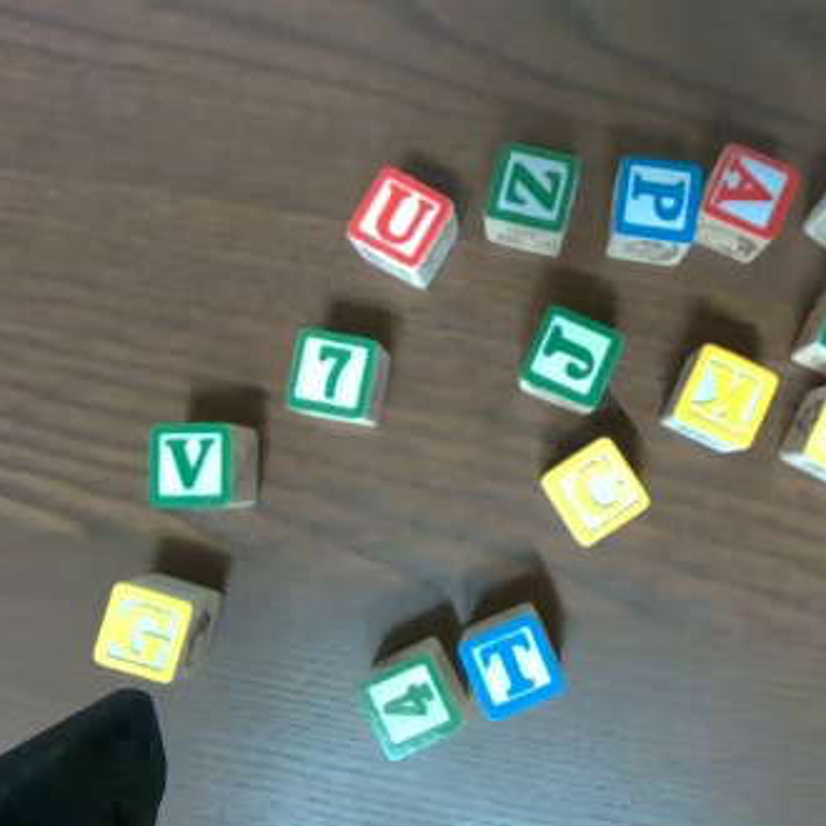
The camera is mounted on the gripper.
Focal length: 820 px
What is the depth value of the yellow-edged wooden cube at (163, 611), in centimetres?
about 29.1cm
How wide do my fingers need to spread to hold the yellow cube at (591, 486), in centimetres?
about 3.0cm
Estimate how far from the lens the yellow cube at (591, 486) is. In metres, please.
about 0.294m
